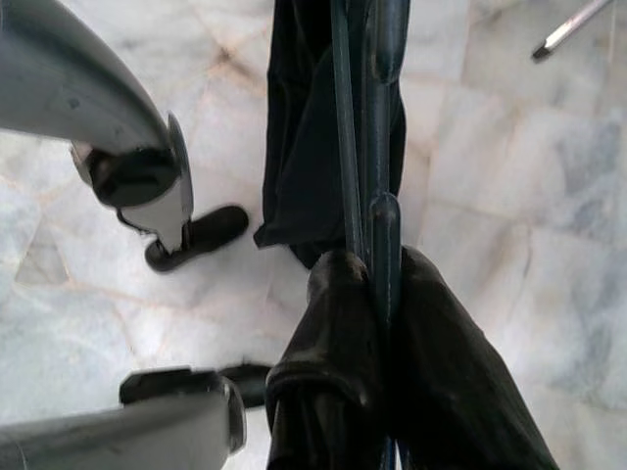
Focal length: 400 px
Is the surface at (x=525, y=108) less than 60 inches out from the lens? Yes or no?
yes
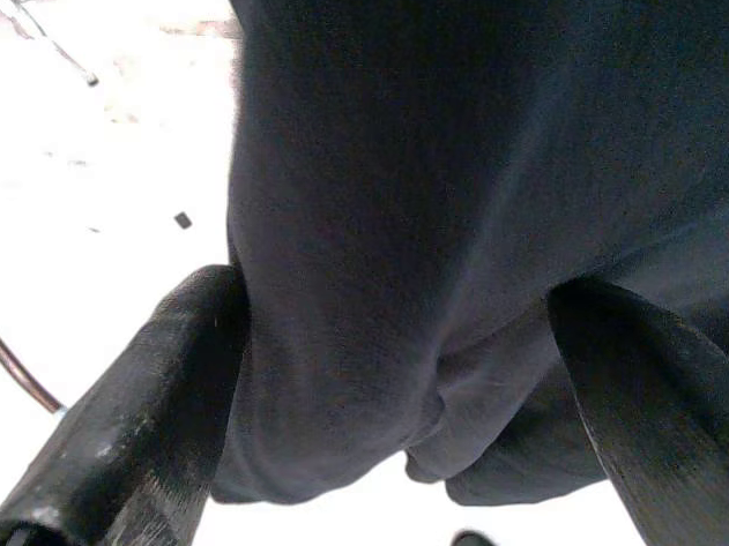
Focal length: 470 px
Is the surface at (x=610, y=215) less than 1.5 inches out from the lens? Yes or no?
no
